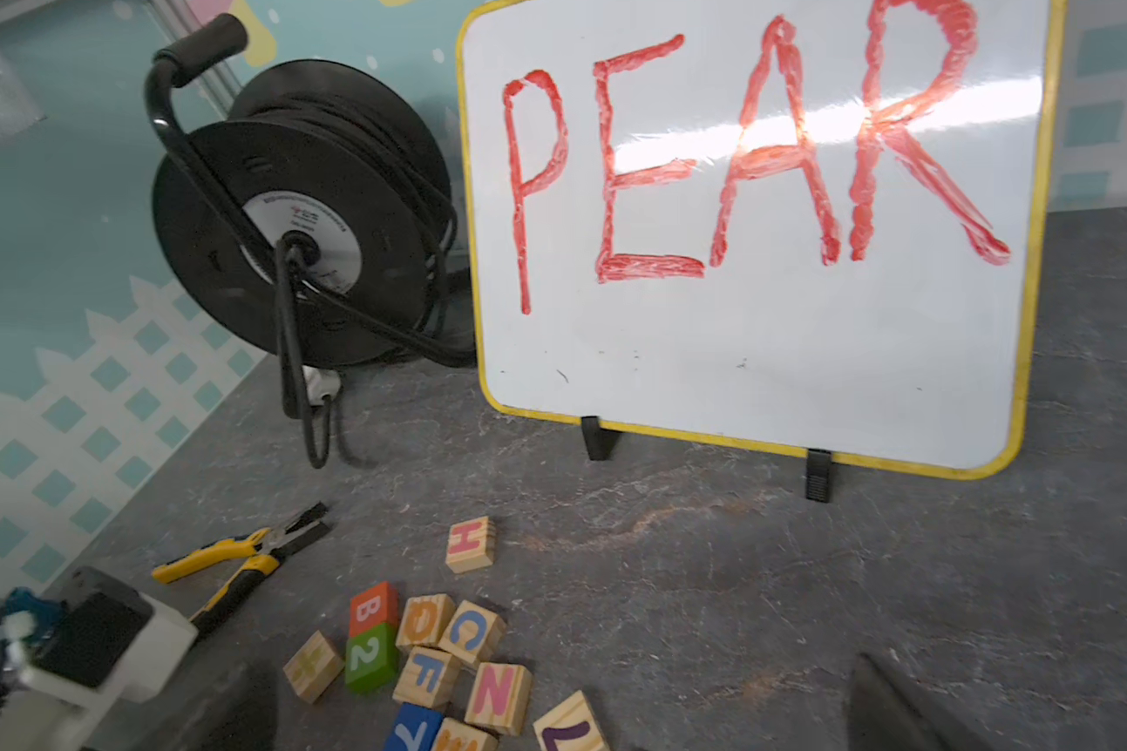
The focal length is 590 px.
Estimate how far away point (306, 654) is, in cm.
39.4
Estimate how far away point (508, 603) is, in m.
0.381
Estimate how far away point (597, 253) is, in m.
0.401
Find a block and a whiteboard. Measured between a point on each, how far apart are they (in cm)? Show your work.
Block: pixel (566, 730), depth ≈ 30.1 cm
Whiteboard: pixel (776, 342), depth ≈ 34.9 cm
Gap across the image ≈ 22.6 cm
Depth gap = 34.9 - 30.1 = 4.8 cm
Total distance = √(gap across the image² + depth gap²) = √(22.6² + 4.8²) = 23.1 cm
